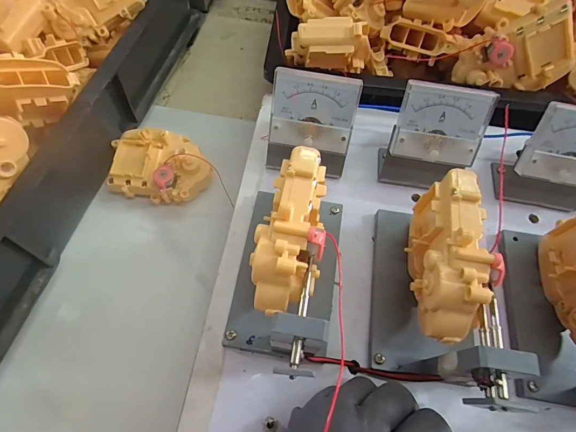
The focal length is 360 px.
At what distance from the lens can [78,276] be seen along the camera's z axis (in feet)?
1.064

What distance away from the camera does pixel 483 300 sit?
179 mm

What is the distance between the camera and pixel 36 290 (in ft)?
1.004

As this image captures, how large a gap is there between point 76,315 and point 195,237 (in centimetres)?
12.0

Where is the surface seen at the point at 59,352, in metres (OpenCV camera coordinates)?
(-0.191, 0.114, 0.299)

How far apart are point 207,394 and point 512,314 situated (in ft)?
0.713

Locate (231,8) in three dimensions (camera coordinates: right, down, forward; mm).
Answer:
(-84, -310, 533)

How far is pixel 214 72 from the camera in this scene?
47.2 cm

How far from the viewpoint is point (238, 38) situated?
502mm

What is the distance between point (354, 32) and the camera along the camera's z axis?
0.297 meters

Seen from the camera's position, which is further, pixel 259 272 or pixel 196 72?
pixel 196 72

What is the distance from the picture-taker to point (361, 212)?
293 millimetres

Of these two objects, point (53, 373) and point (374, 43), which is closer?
point (53, 373)

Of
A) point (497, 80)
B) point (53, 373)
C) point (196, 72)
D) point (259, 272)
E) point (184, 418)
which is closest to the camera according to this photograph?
point (259, 272)

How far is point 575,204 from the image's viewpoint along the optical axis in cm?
29.0

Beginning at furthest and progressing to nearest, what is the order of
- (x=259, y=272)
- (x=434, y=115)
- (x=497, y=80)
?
1. (x=497, y=80)
2. (x=434, y=115)
3. (x=259, y=272)

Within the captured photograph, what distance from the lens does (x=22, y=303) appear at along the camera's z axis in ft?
0.980

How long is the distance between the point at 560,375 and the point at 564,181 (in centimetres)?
14.3

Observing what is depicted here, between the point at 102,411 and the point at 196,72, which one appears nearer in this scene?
the point at 102,411

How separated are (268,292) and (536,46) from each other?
1.042 ft

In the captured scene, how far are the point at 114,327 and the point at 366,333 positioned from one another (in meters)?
0.214

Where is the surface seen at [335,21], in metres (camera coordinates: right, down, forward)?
(0.041, -0.167, 0.304)

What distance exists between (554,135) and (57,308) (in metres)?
0.424
